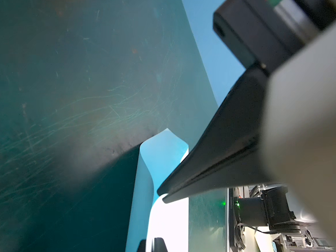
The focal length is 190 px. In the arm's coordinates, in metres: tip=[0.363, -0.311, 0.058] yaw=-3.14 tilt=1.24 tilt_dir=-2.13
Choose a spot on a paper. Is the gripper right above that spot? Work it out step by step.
Paper: at (139, 213)
Going straight down, the gripper lands at: (87, 234)
Gap right in the image ~ 0.037 m
Gap up in the image ~ 0.013 m
Image right, in the arm's axes = (cos(yaw), sin(yaw)) = (cos(-3.14), sin(-3.14)) = (-1.000, -0.002)
Image up, in the arm's axes = (-sin(yaw), cos(yaw)) = (0.002, -1.000)
Move = gap right * image right + gap up * image up = 0.037 * (-1.000, -0.002) + 0.013 * (0.002, -1.000) = (-0.037, -0.013) m
Target = tip + move = (0.363, -0.311) + (-0.037, -0.013) = (0.326, -0.324) m
Distance to move = sqrt((-0.037)**2 + (-0.013)**2) = 0.039 m
Lined up (within 0.02 m)? 0.039 >= 0.02, so no
